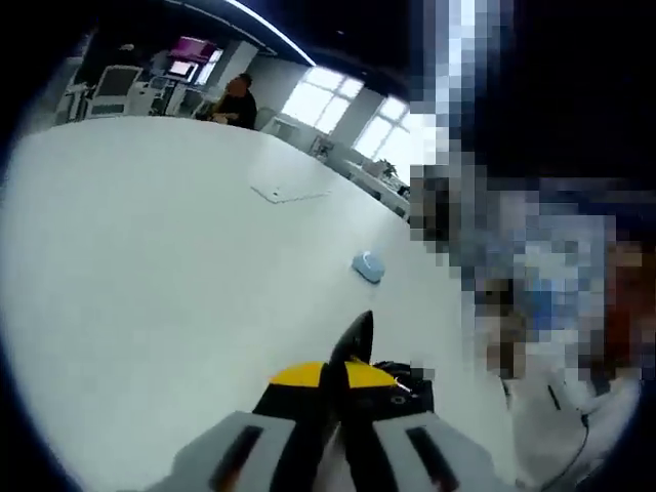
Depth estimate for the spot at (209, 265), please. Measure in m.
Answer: 0.172
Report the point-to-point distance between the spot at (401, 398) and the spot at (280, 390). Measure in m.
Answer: 0.050
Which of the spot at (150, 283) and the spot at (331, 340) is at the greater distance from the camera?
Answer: spot at (331, 340)
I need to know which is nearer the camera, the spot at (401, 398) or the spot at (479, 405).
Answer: spot at (401, 398)
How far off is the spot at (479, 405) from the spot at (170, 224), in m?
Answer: 0.447
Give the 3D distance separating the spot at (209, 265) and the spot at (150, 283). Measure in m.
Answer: 0.060
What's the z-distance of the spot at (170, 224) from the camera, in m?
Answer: 0.175
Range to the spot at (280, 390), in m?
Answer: 0.078
